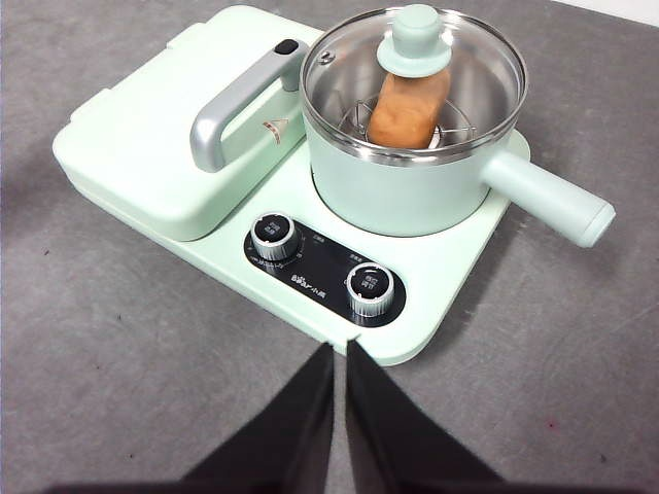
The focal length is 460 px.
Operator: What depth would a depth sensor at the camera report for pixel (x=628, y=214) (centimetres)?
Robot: roughly 42.7 centimetres
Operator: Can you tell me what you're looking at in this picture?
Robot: A pale green cooking appliance with two control knobs sits on a dark grey surface, with a closed hinged section with a silver handle on one side and a lidded pot holding an orange-brown item on the other.
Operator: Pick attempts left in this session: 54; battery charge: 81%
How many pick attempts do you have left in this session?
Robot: I have 54 pick attempts left in this session.
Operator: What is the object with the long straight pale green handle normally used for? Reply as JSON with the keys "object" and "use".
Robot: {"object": "pot", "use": "cooking food"}
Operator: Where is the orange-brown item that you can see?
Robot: It is inside the pot, under the clear lid.
